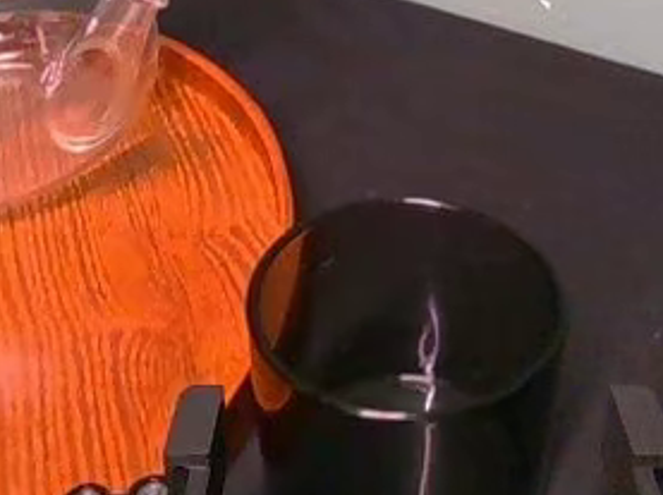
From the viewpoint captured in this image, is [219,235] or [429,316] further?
[219,235]

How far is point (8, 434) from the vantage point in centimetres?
24.5

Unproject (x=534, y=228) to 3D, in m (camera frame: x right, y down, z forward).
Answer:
(0.066, -0.007, 0.303)

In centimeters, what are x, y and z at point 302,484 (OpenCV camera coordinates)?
(-0.6, 4.8, 20.0)

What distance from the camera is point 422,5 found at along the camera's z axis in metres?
0.44

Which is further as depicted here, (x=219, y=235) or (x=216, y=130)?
(x=216, y=130)

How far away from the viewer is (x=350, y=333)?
0.799 ft

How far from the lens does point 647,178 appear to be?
1.058 feet

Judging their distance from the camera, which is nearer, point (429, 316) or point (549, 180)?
point (429, 316)

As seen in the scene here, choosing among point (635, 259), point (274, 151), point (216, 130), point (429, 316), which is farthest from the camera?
point (216, 130)

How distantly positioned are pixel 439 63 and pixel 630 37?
8.2 centimetres

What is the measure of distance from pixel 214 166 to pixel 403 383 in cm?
11.8

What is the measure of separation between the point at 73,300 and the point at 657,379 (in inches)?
6.52

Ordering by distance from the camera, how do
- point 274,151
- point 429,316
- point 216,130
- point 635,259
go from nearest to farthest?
point 429,316 < point 635,259 < point 274,151 < point 216,130

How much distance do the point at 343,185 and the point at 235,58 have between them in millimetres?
109

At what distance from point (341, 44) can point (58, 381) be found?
21.1 cm

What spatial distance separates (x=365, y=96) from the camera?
37.3cm

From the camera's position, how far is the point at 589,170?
0.33 m

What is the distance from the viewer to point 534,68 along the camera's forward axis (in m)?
0.39

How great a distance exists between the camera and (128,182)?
12.84 inches

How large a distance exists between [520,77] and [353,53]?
0.07 m

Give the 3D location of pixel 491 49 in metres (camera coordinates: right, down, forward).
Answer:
(0.070, -0.087, 0.401)

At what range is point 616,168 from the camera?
32.7 centimetres
